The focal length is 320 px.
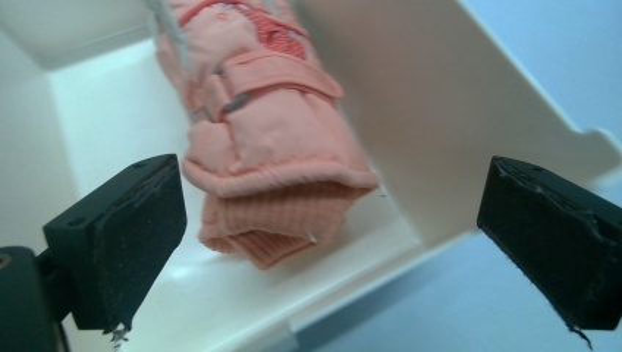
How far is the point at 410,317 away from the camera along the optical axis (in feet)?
0.674

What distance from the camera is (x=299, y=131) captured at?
0.142 metres

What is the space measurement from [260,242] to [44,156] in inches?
6.80

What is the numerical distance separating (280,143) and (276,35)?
0.066 metres

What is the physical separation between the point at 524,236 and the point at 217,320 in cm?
17.9

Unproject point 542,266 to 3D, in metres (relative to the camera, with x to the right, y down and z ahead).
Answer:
(0.054, 0.021, 0.073)

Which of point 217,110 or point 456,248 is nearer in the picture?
point 217,110

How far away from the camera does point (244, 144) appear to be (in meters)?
0.139

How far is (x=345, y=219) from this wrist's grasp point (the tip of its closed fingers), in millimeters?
117

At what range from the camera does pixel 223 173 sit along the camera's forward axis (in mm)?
140

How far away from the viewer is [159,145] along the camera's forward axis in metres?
0.239

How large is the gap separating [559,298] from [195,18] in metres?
0.183

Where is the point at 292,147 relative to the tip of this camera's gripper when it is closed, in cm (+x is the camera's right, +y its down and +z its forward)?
(-1.8, -1.9, 2.6)

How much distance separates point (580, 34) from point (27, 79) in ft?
1.599

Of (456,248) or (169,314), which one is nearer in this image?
(169,314)

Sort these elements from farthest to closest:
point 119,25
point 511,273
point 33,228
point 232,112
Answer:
point 119,25, point 511,273, point 33,228, point 232,112

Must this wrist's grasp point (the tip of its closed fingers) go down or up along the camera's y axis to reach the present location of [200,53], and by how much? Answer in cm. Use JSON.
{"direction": "up", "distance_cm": 6.7}

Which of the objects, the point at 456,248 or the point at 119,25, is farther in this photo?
the point at 119,25

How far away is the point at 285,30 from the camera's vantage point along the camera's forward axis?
172 millimetres

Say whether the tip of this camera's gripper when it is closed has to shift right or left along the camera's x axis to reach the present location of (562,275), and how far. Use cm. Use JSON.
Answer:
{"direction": "right", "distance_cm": 4.4}

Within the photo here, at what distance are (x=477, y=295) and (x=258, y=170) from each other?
0.177 m

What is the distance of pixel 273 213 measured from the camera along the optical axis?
0.145 m

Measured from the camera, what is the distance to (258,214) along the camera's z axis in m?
0.144

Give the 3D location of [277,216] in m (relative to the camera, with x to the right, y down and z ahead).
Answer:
(-0.014, 0.019, 0.145)

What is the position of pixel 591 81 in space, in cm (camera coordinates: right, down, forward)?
(26.0, -8.7, 29.0)

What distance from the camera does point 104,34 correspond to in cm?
26.9

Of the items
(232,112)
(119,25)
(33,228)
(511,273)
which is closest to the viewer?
(232,112)
